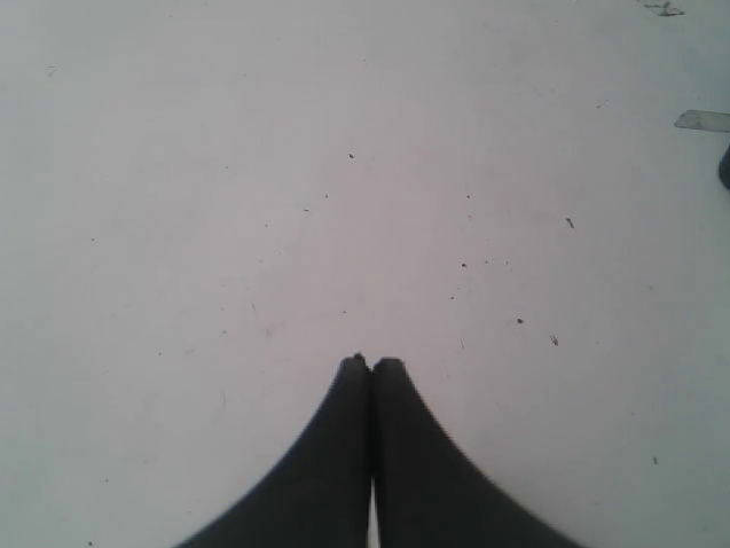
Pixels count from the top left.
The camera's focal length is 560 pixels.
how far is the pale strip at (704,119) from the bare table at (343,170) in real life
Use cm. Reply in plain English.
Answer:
The straight-line distance between the bare table at (343,170) and the pale strip at (704,119) is 24.8 centimetres.
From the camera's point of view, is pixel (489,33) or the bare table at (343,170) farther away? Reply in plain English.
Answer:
Looking at the bare table at (343,170) and pixel (489,33), the one further back is pixel (489,33).
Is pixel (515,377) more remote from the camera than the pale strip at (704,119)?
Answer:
No
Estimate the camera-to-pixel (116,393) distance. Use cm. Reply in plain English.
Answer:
Relative to the camera, pixel (116,393) sits at a depth of 26.6 centimetres.
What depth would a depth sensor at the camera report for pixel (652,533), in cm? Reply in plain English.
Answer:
Pixel (652,533) has a depth from the camera of 22.3 centimetres.
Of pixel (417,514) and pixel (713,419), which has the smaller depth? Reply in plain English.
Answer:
Comparing pixel (417,514) and pixel (713,419), the smaller distance from the camera belongs to pixel (417,514).
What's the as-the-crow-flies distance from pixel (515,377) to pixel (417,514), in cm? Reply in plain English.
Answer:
The segment joining pixel (515,377) and pixel (417,514) has a length of 20.5 centimetres.
